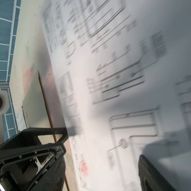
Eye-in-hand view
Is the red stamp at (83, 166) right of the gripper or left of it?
left
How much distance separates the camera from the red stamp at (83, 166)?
0.171 meters
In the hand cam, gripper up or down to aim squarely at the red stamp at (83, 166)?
down
